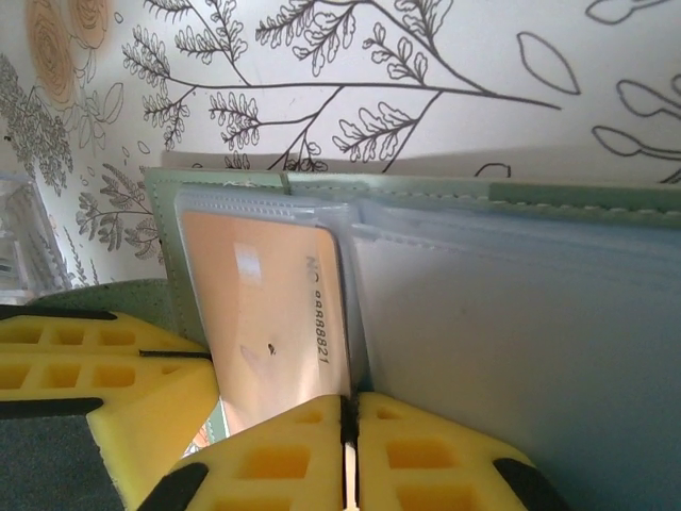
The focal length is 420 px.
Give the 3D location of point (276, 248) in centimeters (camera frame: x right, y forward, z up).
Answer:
(-1.5, 9.2, 0.1)

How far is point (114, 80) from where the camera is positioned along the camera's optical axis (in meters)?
0.131

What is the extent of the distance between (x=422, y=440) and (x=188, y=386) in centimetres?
7.4

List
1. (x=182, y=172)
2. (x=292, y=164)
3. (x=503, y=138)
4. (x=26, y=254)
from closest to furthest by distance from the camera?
(x=503, y=138), (x=292, y=164), (x=182, y=172), (x=26, y=254)

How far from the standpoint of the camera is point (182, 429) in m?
0.116

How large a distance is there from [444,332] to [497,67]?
0.043 m

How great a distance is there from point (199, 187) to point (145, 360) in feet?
0.169

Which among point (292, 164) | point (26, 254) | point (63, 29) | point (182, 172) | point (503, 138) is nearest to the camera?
point (503, 138)

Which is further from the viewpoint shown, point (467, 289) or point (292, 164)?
point (292, 164)

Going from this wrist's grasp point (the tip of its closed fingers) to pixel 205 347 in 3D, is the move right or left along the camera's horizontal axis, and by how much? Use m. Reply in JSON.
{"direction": "left", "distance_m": 0.045}

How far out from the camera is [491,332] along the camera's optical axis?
6.6 cm

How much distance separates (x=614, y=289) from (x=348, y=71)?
0.056 metres

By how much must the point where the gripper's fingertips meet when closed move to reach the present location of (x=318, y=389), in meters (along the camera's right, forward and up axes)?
(-0.007, 0.002, 0.005)

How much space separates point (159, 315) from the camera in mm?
143

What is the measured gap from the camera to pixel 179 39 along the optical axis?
10.5 centimetres

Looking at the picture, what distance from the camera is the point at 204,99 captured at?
10.5 cm

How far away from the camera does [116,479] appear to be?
99 millimetres

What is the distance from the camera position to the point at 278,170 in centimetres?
9.5

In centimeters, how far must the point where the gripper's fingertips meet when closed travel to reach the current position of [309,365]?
1.4

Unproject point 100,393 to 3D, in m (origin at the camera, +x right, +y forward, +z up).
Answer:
(-0.059, 0.100, -0.034)

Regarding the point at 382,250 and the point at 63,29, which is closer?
the point at 382,250

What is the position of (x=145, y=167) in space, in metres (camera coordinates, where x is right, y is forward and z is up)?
(-0.064, 0.134, 0.028)

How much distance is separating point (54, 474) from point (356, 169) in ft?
0.312

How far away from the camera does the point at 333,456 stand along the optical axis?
0.064 m

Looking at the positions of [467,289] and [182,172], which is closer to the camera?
[467,289]

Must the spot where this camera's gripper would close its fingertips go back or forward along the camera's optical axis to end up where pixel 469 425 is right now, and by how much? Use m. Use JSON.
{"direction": "back", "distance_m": 0.018}

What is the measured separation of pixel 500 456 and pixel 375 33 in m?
0.072
